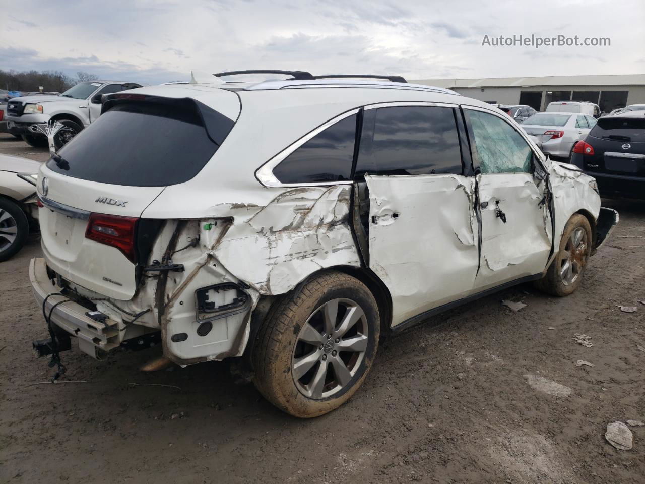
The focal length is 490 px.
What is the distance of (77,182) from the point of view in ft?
8.18

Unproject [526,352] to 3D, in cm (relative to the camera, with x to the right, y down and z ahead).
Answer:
(153, 83, 366)

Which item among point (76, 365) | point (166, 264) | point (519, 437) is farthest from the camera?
point (76, 365)

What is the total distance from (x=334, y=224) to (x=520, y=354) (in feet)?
6.39

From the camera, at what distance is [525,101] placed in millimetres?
44312

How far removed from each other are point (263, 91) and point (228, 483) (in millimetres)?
2010

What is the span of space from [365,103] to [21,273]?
13.2 ft

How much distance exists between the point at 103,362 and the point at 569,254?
4098mm

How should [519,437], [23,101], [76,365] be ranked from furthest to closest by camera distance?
[23,101] → [76,365] → [519,437]

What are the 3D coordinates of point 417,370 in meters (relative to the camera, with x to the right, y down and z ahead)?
(0.65, 0.89, 3.36)

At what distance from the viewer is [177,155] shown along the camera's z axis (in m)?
2.36

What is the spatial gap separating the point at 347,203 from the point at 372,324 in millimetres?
754

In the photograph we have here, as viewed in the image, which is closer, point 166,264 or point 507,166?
point 166,264

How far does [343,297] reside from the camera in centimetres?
269

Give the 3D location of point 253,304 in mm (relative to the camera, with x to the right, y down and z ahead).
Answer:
(-335, 303, 2357)

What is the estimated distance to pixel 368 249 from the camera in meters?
2.78

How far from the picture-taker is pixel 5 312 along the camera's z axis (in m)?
4.09

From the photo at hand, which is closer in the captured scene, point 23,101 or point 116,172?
point 116,172

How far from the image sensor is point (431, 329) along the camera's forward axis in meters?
3.98

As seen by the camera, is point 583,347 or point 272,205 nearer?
point 272,205

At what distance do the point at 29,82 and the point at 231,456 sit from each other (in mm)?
54078

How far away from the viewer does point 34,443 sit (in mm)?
2574

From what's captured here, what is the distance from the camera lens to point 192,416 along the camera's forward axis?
2836 mm
